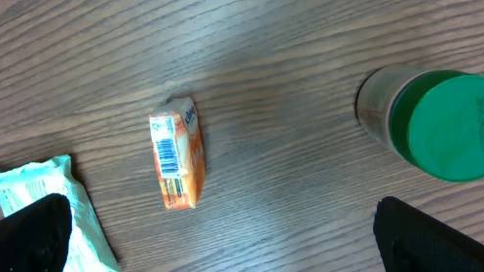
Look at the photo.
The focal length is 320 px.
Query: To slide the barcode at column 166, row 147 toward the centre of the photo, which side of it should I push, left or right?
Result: left
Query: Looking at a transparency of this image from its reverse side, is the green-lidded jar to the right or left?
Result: left
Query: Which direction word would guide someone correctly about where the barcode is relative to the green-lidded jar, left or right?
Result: left
